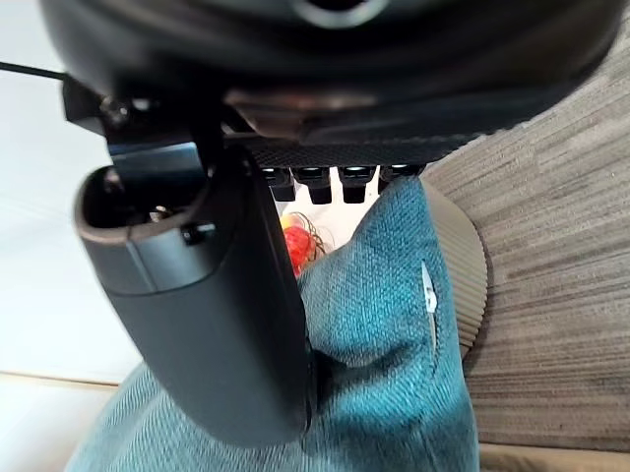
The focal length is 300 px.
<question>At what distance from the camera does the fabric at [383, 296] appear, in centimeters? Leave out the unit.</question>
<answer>8.7</answer>
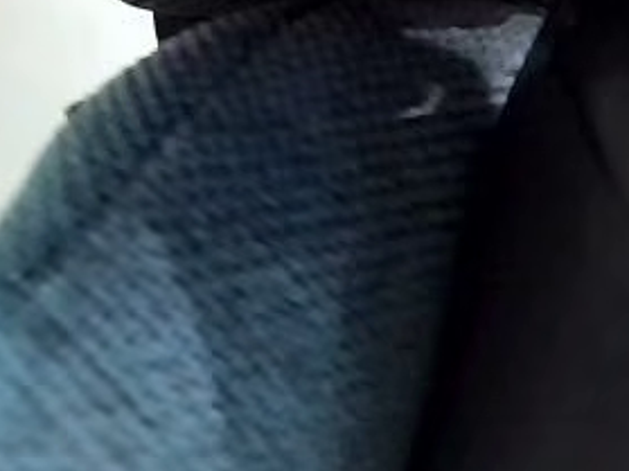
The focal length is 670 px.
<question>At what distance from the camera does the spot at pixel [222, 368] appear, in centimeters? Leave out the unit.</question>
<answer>5.6</answer>
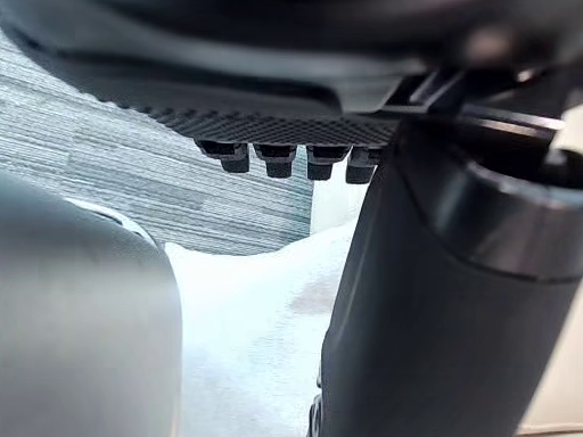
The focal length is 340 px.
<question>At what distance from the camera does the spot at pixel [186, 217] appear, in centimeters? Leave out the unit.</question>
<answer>58.8</answer>
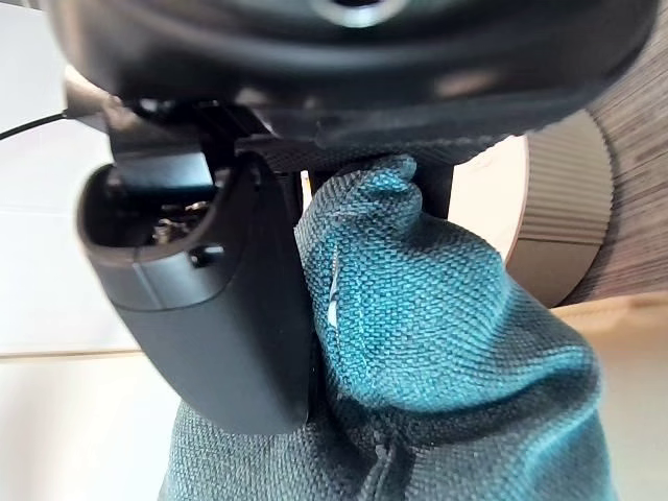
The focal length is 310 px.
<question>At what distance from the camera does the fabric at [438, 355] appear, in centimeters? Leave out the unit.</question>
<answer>6.8</answer>
